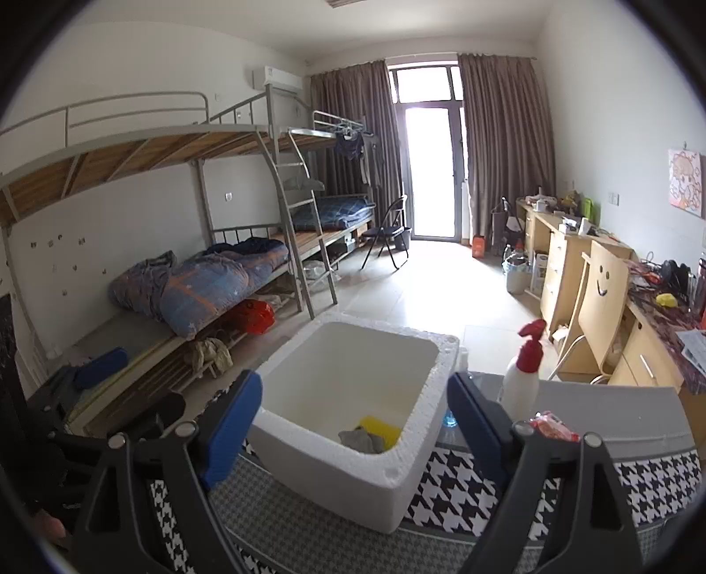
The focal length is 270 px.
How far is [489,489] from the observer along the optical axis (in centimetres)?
24.1

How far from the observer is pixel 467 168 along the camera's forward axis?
3006mm

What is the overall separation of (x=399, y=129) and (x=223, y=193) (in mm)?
2444

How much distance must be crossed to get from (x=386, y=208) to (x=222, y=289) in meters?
2.858

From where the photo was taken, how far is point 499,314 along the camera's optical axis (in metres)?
1.928

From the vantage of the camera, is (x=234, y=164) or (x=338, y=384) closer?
(x=338, y=384)

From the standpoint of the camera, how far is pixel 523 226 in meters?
2.443

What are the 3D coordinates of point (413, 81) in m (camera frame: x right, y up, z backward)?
(0.829, 3.042, -2.784)

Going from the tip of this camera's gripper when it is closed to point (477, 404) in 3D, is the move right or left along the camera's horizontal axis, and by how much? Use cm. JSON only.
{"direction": "right", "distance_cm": 4.5}

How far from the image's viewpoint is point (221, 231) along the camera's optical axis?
2.262m

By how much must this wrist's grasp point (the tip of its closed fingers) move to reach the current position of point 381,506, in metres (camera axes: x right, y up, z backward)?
(0.020, -0.120, -0.033)

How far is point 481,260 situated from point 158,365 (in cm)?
333.8

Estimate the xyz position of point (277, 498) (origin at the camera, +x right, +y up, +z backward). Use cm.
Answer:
(-9.6, -24.9, -26.4)

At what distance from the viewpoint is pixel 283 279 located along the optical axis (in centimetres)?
247.4

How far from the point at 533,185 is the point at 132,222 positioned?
432.3 centimetres

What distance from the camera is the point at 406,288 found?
2501 millimetres

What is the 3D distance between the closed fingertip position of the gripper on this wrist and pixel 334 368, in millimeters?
212

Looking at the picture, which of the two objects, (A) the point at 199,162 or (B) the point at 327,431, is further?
(A) the point at 199,162

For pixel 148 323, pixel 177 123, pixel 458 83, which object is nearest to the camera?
pixel 148 323

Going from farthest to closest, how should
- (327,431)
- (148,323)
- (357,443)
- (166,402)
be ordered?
(148,323) → (327,431) → (357,443) → (166,402)

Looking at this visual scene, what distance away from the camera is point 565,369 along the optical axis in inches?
44.35

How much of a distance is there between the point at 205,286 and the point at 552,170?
3812 mm

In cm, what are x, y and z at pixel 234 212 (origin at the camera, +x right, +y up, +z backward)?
(-127.9, 94.6, -259.0)

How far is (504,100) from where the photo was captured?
2.289 meters

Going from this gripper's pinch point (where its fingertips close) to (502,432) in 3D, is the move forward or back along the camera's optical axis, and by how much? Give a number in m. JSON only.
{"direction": "back", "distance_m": 0.056}

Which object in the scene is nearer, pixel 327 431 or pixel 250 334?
pixel 327 431

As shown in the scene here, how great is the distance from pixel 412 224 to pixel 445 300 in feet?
6.181
